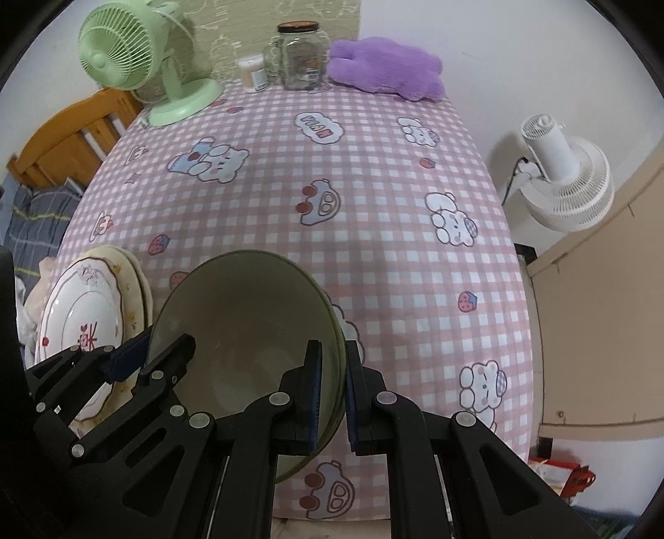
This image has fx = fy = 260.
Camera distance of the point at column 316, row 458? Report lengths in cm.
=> about 18.3 cm
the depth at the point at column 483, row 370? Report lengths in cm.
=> about 21.3 cm
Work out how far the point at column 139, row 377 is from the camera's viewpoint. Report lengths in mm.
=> about 98 mm
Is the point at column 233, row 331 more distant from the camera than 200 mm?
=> no
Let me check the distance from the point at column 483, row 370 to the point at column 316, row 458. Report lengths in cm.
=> about 17.9 cm
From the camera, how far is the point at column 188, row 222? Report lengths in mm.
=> about 262 mm
